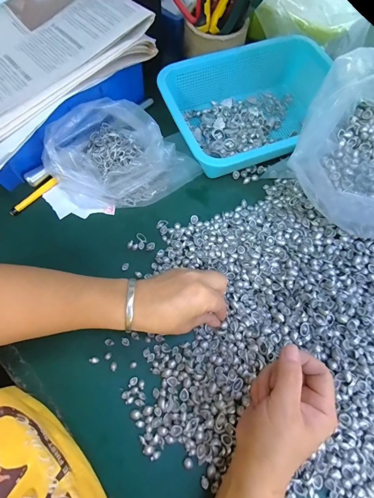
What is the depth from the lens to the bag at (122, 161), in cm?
38.7
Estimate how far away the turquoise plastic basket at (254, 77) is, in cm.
42.7
